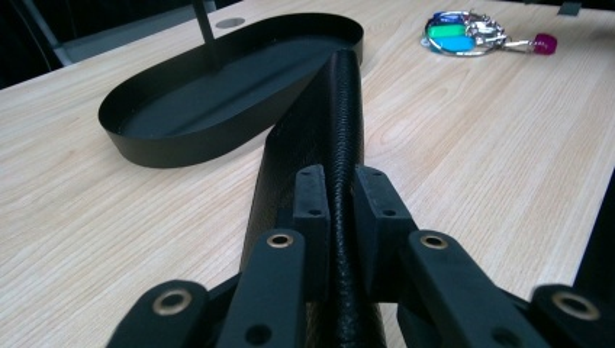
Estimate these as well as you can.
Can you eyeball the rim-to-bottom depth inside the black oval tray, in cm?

2.8

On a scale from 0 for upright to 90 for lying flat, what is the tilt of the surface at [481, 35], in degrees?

78

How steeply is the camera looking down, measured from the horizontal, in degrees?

43

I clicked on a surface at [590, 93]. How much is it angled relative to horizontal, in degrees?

0

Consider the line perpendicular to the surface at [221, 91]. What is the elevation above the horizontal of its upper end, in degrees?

90

